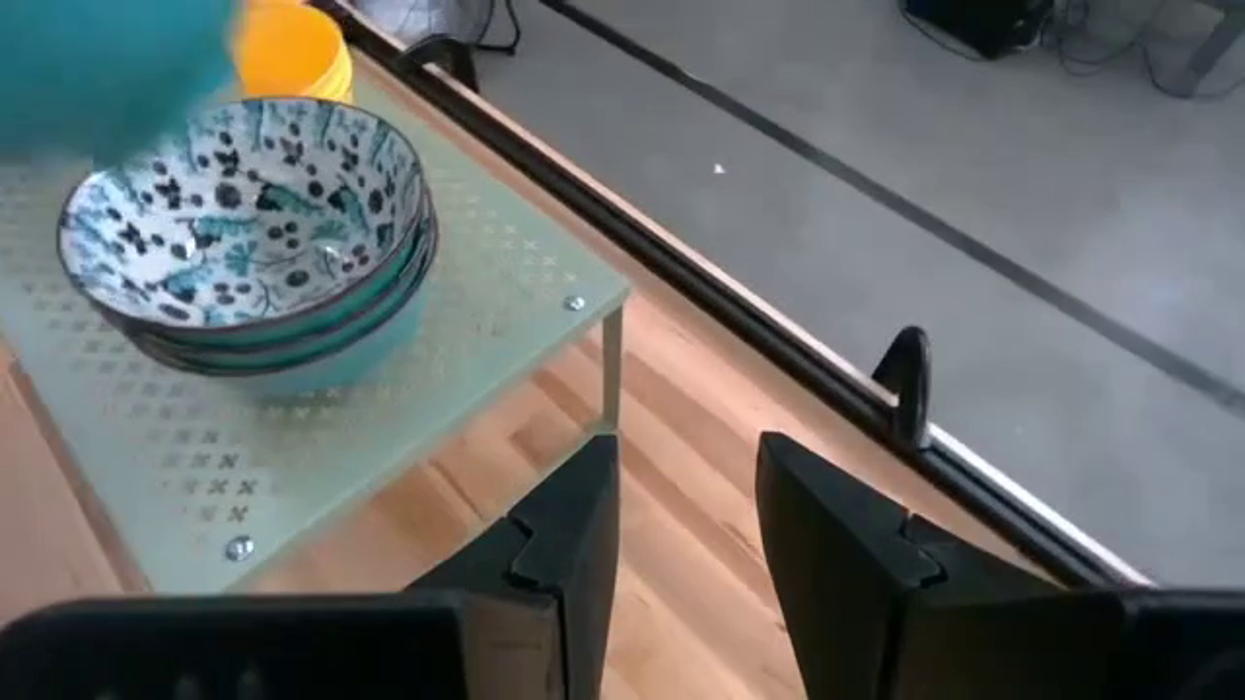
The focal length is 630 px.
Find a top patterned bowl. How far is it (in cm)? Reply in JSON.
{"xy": [236, 236], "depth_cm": 25.5}
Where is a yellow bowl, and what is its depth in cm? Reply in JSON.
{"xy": [292, 55], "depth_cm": 34.3}
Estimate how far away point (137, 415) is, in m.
0.262
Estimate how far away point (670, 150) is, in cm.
208.4
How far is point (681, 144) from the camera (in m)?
2.107
